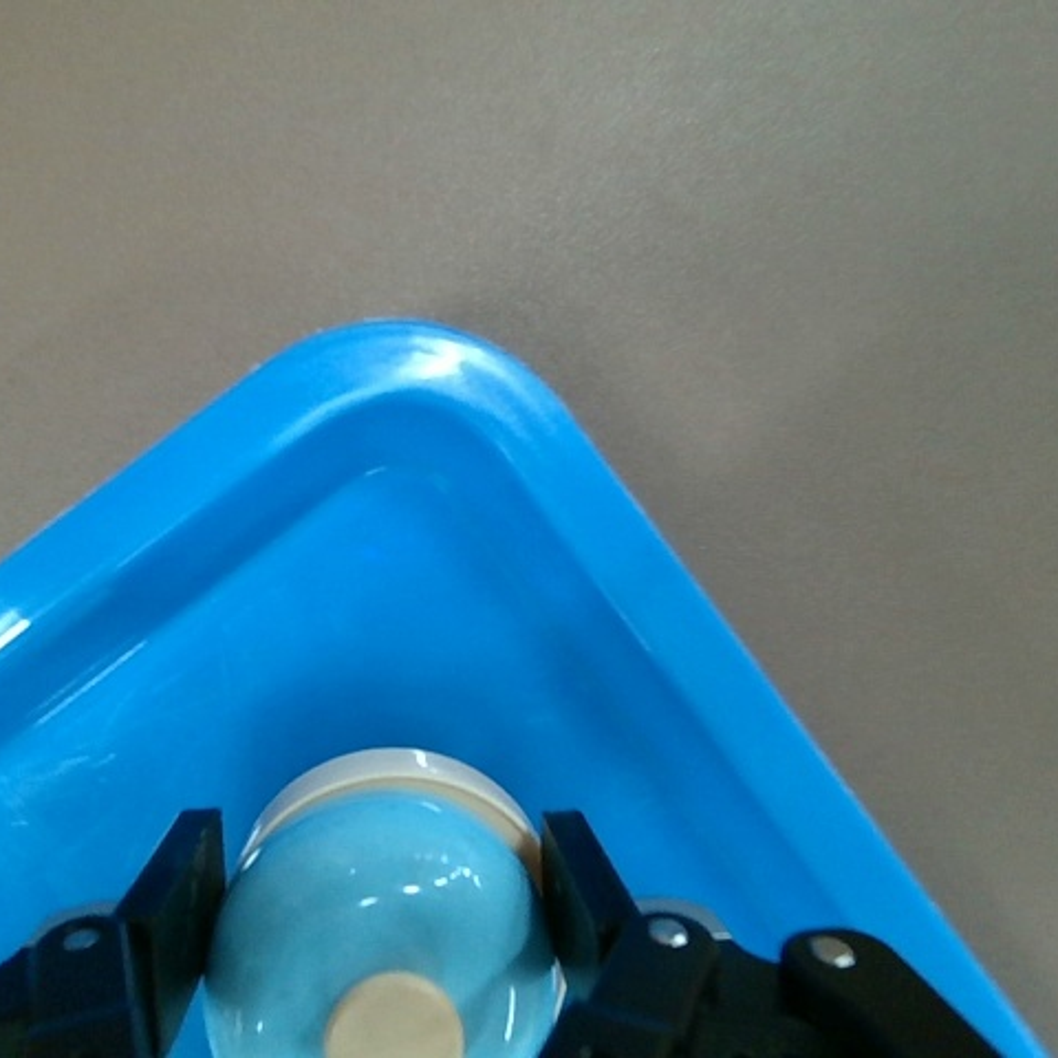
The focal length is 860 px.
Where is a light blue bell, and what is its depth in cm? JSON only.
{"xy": [382, 915], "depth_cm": 12.3}
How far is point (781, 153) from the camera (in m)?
0.184
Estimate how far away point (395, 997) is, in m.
0.117
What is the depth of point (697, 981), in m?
0.104
